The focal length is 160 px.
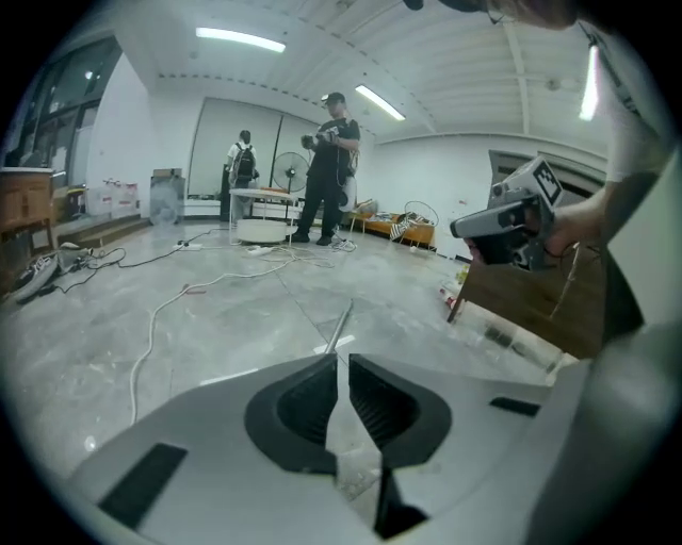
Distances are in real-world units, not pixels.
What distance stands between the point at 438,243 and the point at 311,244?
2.827 meters

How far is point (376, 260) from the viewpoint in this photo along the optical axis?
59.10 inches

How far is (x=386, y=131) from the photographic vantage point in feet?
11.265

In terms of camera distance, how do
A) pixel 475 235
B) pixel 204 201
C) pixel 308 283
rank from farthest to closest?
1. pixel 204 201
2. pixel 308 283
3. pixel 475 235

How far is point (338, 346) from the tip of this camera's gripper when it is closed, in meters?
0.362

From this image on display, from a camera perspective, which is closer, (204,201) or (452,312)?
(452,312)

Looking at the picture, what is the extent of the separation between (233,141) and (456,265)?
4.780 meters

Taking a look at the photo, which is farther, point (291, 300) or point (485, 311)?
point (485, 311)

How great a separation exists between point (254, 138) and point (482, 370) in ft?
14.890

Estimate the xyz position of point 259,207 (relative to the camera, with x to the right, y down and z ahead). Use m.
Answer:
(-1.858, -1.431, 3.092)

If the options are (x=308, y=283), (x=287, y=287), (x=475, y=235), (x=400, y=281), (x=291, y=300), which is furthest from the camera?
(x=400, y=281)

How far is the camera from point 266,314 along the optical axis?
0.500m

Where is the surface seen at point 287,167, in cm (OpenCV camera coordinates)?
(-113.5, -207.0, 271.0)

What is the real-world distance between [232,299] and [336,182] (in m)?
1.462

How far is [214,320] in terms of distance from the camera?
0.404 metres

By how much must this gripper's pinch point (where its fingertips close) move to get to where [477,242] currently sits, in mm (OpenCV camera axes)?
(188, -99, 84)

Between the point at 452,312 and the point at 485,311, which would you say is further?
the point at 485,311

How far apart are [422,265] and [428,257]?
833mm

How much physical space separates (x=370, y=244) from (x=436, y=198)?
2.139 metres

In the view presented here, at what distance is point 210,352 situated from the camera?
11.90 inches

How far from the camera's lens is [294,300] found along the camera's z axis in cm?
61.6

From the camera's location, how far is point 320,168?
146.1cm

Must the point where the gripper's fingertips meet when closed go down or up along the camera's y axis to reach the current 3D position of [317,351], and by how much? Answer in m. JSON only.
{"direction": "down", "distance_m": 0.159}

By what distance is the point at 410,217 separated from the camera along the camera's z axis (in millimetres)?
3284

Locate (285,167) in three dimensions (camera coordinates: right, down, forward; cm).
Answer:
(-118.0, -207.5, 271.0)

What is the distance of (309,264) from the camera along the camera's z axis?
1058 millimetres

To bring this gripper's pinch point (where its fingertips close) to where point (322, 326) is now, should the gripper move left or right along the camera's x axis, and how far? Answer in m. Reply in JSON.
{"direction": "left", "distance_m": 0.082}
